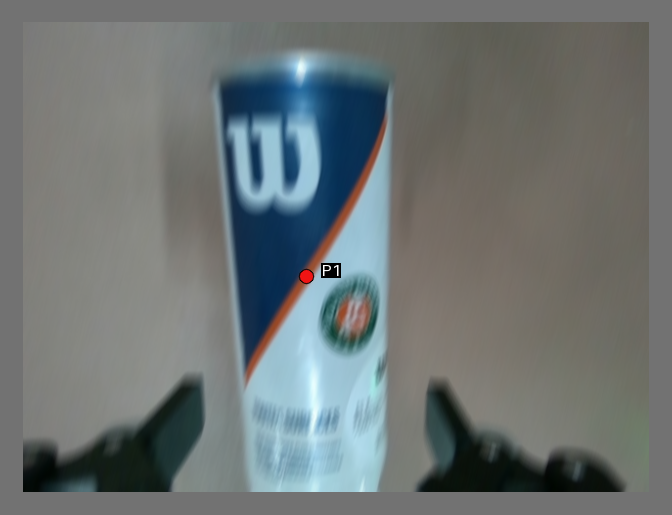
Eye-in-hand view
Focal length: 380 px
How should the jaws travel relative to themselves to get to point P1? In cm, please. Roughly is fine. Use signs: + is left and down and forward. 0, -6, -2
